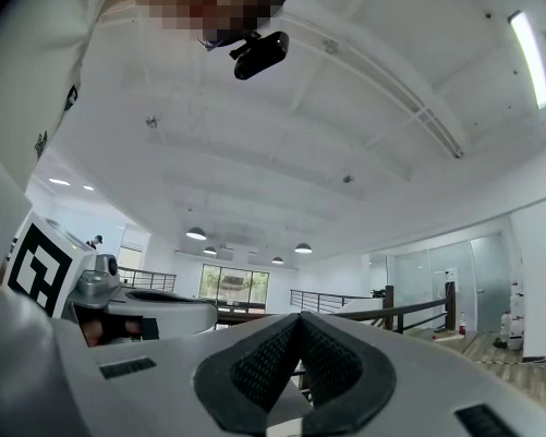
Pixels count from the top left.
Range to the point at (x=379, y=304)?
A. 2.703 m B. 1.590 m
A
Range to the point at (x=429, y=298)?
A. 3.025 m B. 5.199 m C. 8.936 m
A
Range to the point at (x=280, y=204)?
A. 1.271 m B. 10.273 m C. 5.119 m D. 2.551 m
C
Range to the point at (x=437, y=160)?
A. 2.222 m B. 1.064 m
A
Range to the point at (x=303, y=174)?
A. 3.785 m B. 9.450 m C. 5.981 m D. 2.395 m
A
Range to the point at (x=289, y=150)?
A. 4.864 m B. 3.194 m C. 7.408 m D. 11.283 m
B
